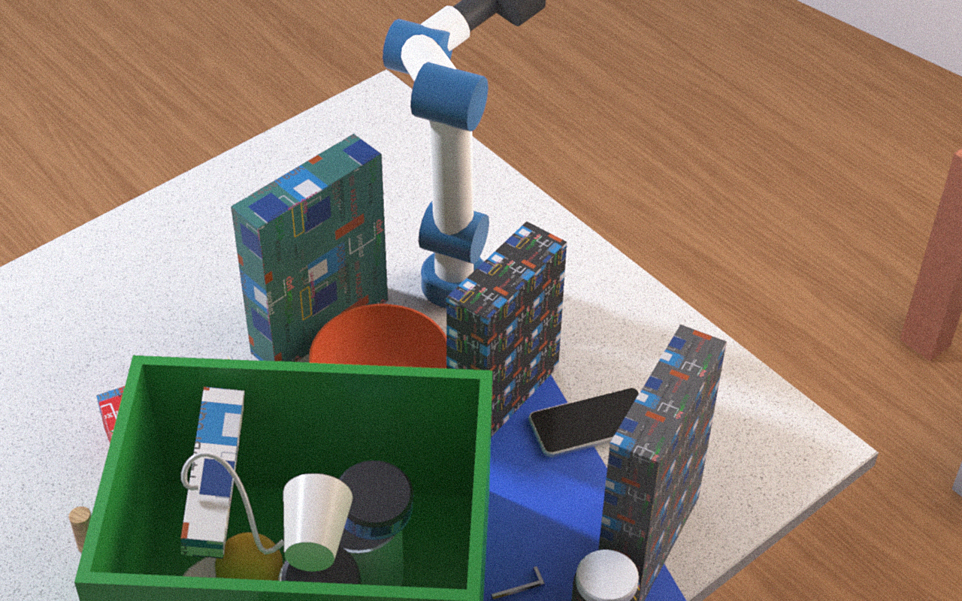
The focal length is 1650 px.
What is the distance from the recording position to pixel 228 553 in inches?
68.38

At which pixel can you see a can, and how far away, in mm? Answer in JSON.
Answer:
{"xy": [377, 499], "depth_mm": 1784}

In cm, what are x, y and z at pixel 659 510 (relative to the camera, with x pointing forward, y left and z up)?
(175.8, -19.0, -22.4)

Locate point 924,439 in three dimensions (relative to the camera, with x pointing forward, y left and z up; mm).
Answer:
(3146, -847, -266)

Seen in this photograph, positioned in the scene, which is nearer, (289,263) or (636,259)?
(289,263)

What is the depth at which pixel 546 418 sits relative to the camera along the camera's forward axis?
204.9 cm

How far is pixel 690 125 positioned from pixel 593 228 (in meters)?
0.417

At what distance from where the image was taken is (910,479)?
121.26 inches

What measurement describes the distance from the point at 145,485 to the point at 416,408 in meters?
0.320

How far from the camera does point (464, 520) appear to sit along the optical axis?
1946 mm

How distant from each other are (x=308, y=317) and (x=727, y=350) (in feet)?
1.781

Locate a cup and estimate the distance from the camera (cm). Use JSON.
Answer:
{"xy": [314, 520], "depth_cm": 169.0}

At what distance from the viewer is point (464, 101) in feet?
6.300

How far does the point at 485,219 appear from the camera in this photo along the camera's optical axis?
6.979 ft

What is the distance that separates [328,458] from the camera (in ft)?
6.329

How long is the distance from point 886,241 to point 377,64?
125.6 centimetres

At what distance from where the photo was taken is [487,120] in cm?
377.6

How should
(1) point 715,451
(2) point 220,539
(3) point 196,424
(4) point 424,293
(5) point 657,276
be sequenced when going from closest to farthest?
(2) point 220,539, (3) point 196,424, (1) point 715,451, (4) point 424,293, (5) point 657,276

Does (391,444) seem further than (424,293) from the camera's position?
No
